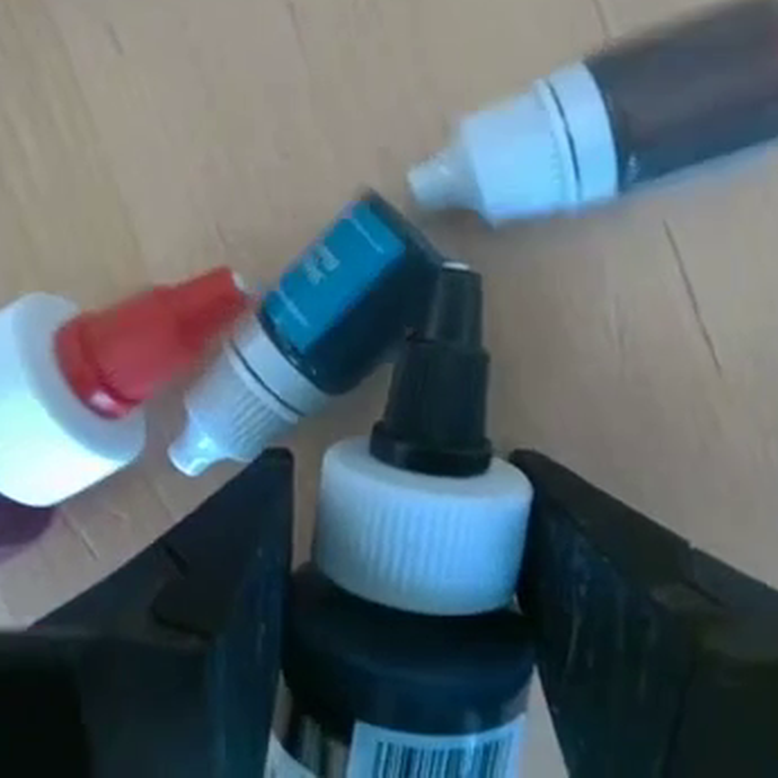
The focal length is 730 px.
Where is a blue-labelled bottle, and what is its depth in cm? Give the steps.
Position in the image: (321, 334)
Endpoints: (257, 308), (342, 393)
Span in the image = sqrt((342 - 257)^2 + (393 - 308)^2) = 120 px
Physical span: about 1.5 cm
Distance = focal length * physical span / span in the image = 730 * 1.5 / 120 = 9.1 cm
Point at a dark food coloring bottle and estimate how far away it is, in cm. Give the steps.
Position in the image: (407, 634)
Endpoints: (318, 515), (524, 541)
Span in the image = sqrt((524 - 318)^2 + (541 - 515)^2) = 208 px
Physical span: about 2.4 cm
Distance = focal length * physical span / span in the image = 730 * 2.4 / 208 = 8.4 cm
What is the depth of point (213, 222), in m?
0.111
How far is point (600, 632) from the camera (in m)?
0.074
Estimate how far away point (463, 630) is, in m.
0.079
